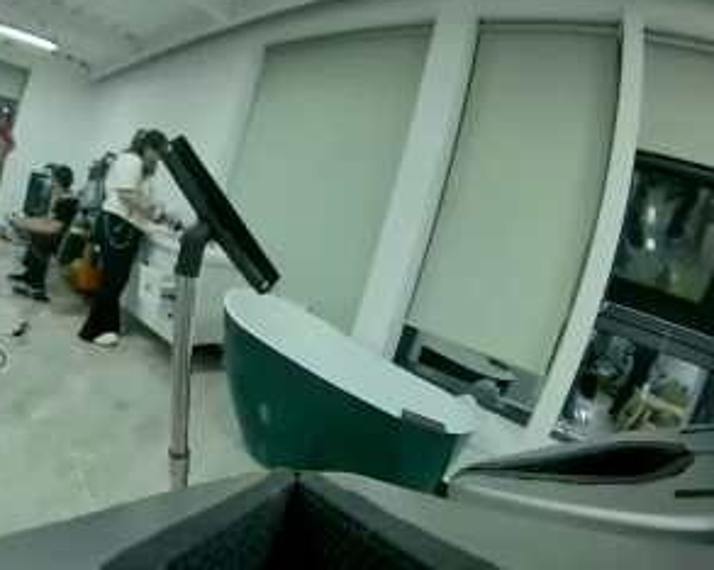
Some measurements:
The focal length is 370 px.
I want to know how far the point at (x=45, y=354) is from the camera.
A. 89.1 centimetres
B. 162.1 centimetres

B

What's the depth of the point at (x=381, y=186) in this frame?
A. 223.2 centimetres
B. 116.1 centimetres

A

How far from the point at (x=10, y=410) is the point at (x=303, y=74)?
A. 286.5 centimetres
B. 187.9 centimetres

A

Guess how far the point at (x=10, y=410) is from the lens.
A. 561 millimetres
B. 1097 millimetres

B

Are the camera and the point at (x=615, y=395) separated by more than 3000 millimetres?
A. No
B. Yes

A

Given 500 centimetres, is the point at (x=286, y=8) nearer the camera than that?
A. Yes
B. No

A

